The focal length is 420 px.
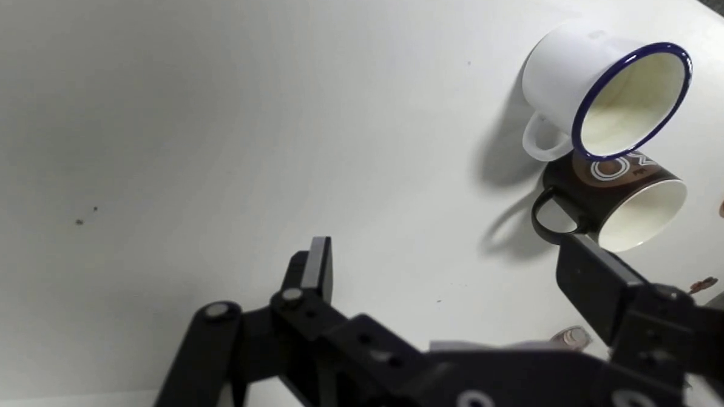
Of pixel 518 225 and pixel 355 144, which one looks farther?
pixel 518 225

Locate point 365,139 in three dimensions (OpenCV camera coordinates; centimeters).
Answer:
(0.3, -5.4, 34.8)

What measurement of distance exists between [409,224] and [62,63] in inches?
12.32

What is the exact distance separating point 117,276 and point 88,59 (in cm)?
19.7

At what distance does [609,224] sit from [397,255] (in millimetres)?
208

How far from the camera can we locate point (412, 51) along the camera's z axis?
310 mm

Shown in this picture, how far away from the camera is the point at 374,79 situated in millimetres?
316

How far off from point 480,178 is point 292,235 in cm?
19.6

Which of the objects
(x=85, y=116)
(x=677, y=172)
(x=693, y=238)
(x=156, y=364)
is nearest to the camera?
(x=85, y=116)

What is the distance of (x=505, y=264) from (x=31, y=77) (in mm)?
501

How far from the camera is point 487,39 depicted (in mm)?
321

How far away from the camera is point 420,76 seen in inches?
12.80

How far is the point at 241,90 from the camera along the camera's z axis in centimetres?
29.2

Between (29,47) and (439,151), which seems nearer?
(29,47)

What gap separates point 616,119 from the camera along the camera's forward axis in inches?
13.64

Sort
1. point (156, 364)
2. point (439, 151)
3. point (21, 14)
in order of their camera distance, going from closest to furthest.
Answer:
point (21, 14) < point (439, 151) < point (156, 364)

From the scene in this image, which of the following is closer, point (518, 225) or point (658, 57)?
point (658, 57)

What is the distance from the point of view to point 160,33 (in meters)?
0.255

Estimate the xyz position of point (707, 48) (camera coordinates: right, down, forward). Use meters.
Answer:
(0.327, -0.147, 0.393)

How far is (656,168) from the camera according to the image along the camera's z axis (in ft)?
1.213

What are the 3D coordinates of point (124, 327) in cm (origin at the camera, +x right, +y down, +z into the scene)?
(-23.4, 12.3, 41.1)

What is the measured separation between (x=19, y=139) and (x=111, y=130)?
0.181 ft

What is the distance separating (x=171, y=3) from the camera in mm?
246
